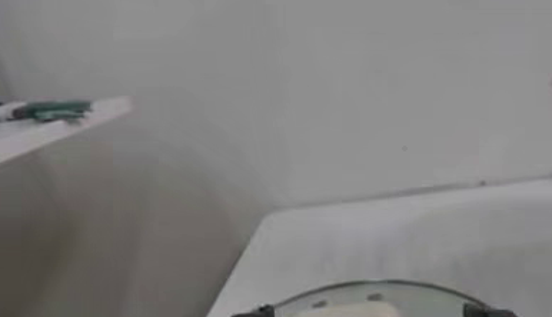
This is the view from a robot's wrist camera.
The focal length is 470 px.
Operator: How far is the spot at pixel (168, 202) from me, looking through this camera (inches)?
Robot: about 29.7 inches
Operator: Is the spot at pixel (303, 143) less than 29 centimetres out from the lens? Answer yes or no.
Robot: no
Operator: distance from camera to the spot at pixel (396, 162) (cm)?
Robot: about 66.2 centimetres
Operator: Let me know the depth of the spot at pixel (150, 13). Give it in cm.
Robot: about 67.4 centimetres
